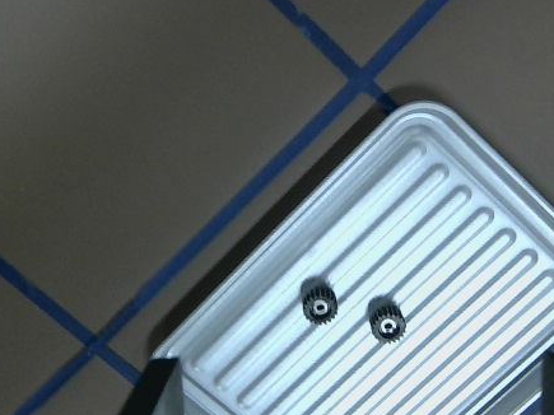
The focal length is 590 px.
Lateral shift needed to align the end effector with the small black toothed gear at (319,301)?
The horizontal offset in the image from the tool tip to the small black toothed gear at (319,301) is 1.0 cm left.
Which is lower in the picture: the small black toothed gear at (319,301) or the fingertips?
In the picture, the fingertips appear lower than the small black toothed gear at (319,301).
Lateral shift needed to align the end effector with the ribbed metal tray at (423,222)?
The horizontal offset in the image from the tool tip to the ribbed metal tray is 5.4 cm right.
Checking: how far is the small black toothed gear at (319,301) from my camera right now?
The distance from the camera to the small black toothed gear at (319,301) comes out to 36.1 cm.
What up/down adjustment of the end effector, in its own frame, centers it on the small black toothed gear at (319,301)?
The up/down offset of the small black toothed gear at (319,301) from the tool axis, in the gripper's own frame, is 5.3 cm down.
